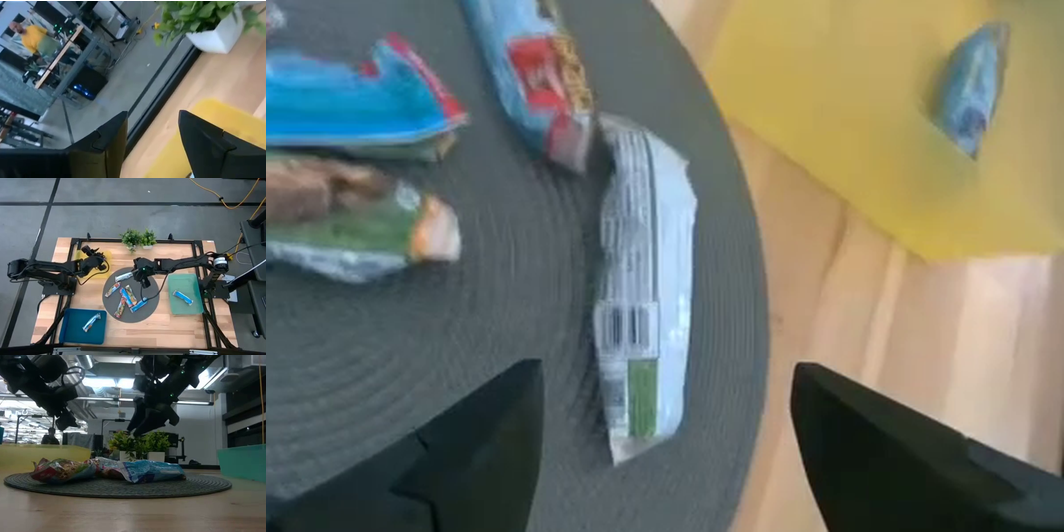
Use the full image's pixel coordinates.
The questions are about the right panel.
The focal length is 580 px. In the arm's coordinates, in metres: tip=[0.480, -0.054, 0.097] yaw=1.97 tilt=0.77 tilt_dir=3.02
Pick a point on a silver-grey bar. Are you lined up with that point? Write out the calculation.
Silver-grey bar: at (641, 280)
Going straight down, the gripper lands at: (511, 439)
Offset right in the picture ~ 0.034 m
Offset up in the picture ~ 0.052 m
Picture right, in the arm's axes = (cos(yaw), sin(yaw)) = (cos(1.97), sin(1.97)) = (-0.389, 0.921)
Picture up, in the arm's axes = (-sin(yaw), cos(yaw)) = (-0.921, -0.389)
Move = offset right * picture right + offset up * picture up = 0.034 * (-0.389, 0.921) + 0.052 * (-0.921, -0.389) = (-0.061, 0.011) m
New position = tip + move = (0.480, -0.054) + (-0.061, 0.011) = (0.419, -0.043) m
Distance to move = sqrt((-0.061)**2 + 0.011**2) = 0.062 m
Lined up (within 0.02 m)? 0.062 >= 0.02, so no
